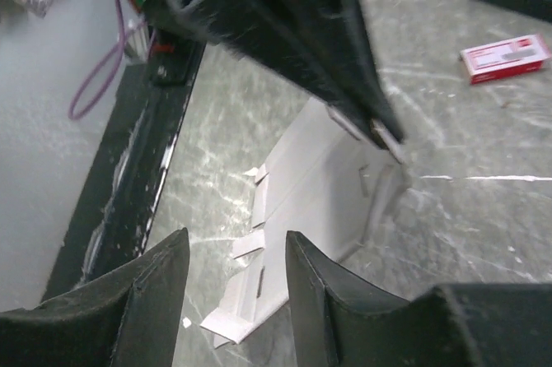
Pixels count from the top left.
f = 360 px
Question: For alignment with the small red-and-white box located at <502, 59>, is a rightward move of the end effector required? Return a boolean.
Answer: True

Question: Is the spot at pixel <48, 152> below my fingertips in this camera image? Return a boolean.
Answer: False.

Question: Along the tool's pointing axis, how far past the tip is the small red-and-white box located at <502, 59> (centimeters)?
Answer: Depth-wise, along the approach, the small red-and-white box located at <502, 59> lies in front of the fingers by 26.7 cm.

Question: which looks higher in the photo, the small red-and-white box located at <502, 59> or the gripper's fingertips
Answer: In the photo, the small red-and-white box located at <502, 59> appears higher than the gripper's fingertips.

